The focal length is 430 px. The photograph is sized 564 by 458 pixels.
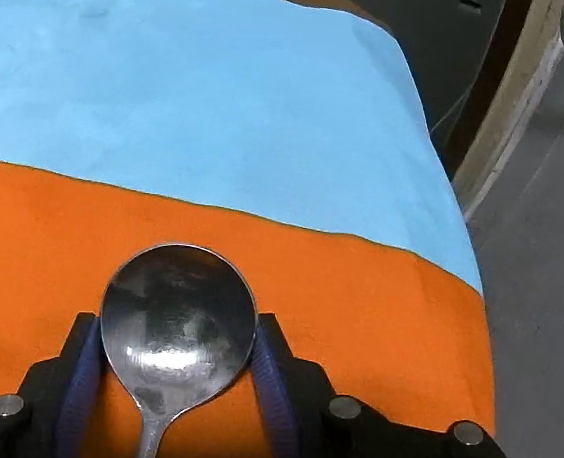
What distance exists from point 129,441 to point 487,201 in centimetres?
92.5

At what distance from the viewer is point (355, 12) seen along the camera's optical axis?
27.9 cm

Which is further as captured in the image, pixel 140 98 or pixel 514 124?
pixel 514 124

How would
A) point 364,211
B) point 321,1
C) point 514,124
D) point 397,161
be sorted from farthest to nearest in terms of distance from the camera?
point 514,124 > point 321,1 > point 397,161 > point 364,211

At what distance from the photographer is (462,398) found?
0.126m

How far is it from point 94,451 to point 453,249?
14.2 cm

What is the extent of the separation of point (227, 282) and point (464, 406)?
0.292 feet

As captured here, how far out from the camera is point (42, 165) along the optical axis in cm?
14.3

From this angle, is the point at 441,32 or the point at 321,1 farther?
the point at 441,32

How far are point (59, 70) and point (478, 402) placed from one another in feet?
0.732

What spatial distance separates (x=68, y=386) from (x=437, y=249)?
0.436 ft

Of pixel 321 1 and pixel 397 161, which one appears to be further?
pixel 321 1

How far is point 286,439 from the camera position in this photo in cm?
8.4

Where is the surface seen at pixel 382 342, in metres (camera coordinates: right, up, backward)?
(0.033, -0.035, -0.130)

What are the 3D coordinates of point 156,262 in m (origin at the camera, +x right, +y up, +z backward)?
(-0.033, -0.009, -0.110)

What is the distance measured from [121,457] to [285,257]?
7.9 cm

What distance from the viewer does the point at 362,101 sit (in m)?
0.200

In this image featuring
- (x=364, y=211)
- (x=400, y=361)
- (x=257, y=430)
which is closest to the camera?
(x=257, y=430)

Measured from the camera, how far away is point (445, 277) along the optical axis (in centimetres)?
15.2

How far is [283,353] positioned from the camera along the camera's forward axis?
0.339 feet

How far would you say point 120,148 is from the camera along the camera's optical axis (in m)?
0.154

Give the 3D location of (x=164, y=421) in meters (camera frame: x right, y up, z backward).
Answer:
(-0.028, -0.050, -0.100)

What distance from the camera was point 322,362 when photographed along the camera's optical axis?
0.401ft
